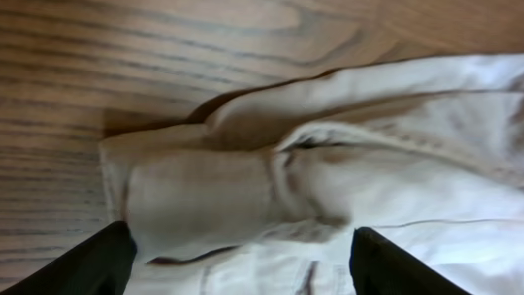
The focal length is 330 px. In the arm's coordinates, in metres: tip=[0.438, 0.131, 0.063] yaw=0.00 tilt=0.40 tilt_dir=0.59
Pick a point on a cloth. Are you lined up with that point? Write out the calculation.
Cloth: pixel (407, 148)
Spot straight below the gripper: (200, 171)
Offset right in the image ≈ 0.118 m
Offset up in the image ≈ -0.001 m
Image right, in the arm's axes = (cos(yaw), sin(yaw)) = (cos(0.00), sin(0.00)) = (1.000, 0.000)
Image up, in the arm's axes = (-sin(yaw), cos(yaw)) = (0.000, 1.000)
Move = offset right × image right + offset up × image up = 0.118 × (1.000, 0.000) + (-0.001) × (0.000, 1.000) = (0.118, -0.001) m
Target = tip + move = (0.438, 0.131) + (0.118, -0.001) = (0.556, 0.130) m
Distance to move = √(0.118² + (-0.001)²) = 0.118 m
Lined up (within 0.02 m)? 0.118 ≥ 0.02, so no
